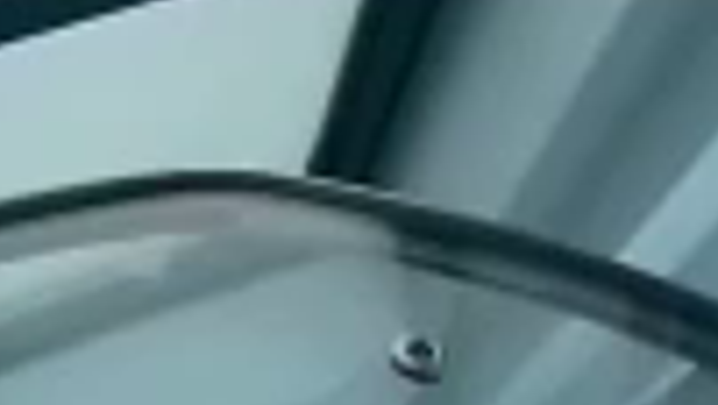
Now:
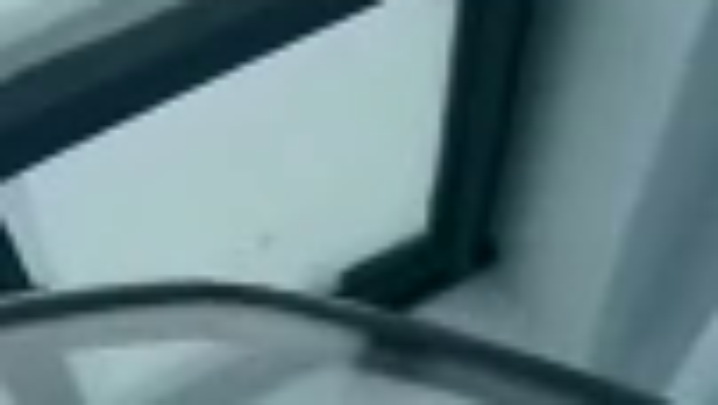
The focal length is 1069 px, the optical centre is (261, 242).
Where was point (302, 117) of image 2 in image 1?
[197, 59]
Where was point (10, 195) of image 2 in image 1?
out of view
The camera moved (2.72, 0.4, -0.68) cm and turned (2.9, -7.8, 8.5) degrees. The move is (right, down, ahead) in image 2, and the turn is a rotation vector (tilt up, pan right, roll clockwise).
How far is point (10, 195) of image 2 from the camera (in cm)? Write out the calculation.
Match in image 1: out of view, so can't triangulate
Depth ≈ 134.5 cm
